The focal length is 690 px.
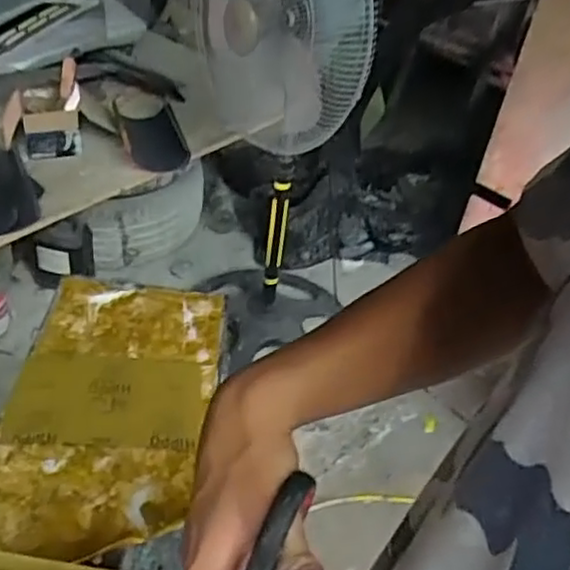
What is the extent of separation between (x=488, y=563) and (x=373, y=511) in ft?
4.23

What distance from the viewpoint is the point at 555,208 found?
372 millimetres

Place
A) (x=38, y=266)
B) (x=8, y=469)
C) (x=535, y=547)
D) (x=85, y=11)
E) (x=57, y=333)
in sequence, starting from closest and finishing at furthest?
(x=535, y=547), (x=8, y=469), (x=57, y=333), (x=38, y=266), (x=85, y=11)

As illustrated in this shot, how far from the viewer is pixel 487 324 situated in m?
0.44

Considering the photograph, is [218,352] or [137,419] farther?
[218,352]

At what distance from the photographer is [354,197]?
2.15m

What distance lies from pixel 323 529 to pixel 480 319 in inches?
44.70

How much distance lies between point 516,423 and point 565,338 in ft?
0.12

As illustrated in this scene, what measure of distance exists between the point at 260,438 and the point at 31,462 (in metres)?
0.46

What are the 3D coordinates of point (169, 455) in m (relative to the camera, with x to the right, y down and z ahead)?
(-0.129, 0.188, 0.753)

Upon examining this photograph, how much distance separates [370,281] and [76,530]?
4.967 feet

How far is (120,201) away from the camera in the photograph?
1859 millimetres

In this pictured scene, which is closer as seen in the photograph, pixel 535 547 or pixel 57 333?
pixel 535 547

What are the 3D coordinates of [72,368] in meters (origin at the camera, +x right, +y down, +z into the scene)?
(-0.259, 0.102, 0.817)

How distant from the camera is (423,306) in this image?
420 millimetres

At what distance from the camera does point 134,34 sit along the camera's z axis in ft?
6.40

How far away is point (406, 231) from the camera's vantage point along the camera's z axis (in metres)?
2.14

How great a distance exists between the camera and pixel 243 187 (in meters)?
2.48

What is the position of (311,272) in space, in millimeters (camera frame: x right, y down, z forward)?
(70, -37, 2074)

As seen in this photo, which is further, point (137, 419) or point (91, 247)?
point (91, 247)

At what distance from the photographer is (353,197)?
2142 mm

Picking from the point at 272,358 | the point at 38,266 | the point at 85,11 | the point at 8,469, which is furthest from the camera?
the point at 85,11

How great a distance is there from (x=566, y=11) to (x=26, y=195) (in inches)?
46.78
